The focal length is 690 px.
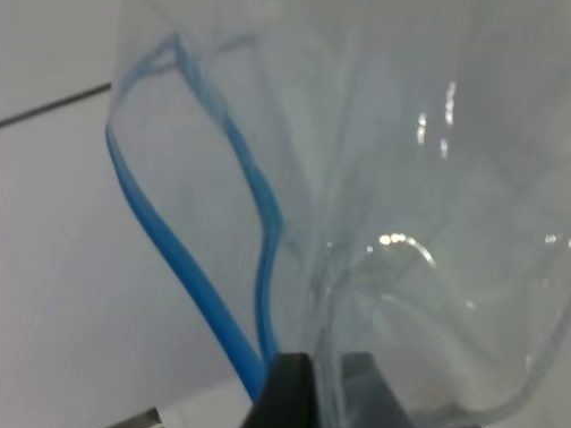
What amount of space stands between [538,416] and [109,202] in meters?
0.429

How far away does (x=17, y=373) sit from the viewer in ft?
2.271

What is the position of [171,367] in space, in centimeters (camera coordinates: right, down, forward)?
(-12.3, 16.6, 74.8)

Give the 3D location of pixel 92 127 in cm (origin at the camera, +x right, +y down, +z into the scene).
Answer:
(-17.2, -7.7, 62.4)

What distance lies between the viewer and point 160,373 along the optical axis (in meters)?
0.746

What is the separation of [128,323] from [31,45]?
0.949 ft

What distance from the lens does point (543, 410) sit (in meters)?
0.381

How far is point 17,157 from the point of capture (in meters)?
0.615

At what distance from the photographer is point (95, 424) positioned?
74.0 cm

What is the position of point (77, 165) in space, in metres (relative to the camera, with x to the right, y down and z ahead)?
(-0.188, -0.044, 0.634)

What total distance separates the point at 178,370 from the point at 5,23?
389mm

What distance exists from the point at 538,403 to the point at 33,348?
49.6cm

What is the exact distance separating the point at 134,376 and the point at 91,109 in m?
0.291

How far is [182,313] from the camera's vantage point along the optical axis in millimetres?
726

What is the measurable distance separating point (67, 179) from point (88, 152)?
0.106 feet

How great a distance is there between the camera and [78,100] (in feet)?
1.994

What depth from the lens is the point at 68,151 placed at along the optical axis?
2.053 feet

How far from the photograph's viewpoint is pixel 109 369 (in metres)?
0.725
